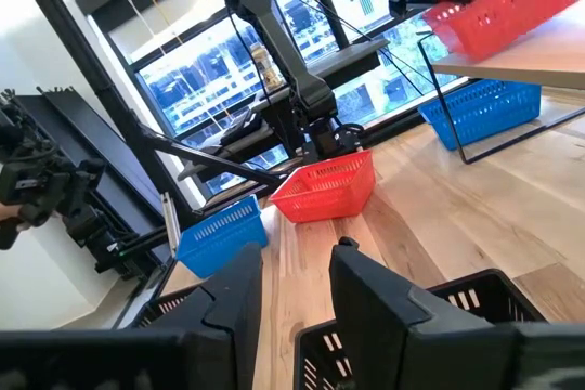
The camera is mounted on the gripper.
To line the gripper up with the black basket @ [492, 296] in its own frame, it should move 15.1 cm right and 9.7 cm down.
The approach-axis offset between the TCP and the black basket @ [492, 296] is 11.0 cm.
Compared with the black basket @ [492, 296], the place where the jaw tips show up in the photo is higher.
